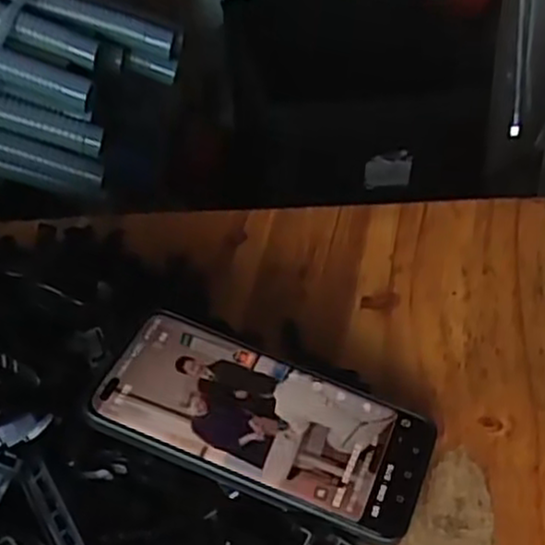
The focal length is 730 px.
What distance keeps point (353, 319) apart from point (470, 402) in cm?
10.4

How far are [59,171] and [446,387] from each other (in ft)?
1.761

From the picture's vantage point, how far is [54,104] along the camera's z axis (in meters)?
0.790

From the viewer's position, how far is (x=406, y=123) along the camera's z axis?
4.335 feet

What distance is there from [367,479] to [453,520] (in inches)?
1.82

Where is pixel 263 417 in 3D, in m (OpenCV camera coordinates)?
(-0.004, 0.072, 0.356)

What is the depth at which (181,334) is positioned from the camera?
386 mm

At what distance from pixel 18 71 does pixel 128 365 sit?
0.510 m

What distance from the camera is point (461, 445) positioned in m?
0.367

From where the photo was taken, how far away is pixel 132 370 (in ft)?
1.188

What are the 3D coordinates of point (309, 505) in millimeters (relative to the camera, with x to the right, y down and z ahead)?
(17, 108, 325)

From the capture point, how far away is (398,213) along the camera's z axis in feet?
1.855

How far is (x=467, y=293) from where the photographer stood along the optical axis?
47.2 cm

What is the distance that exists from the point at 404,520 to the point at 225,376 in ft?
0.376

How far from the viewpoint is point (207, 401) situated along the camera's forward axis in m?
0.356

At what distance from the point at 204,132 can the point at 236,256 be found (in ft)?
3.515

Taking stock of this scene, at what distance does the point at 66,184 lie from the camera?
0.812 meters

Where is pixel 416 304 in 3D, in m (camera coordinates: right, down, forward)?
(0.094, 0.023, 0.476)
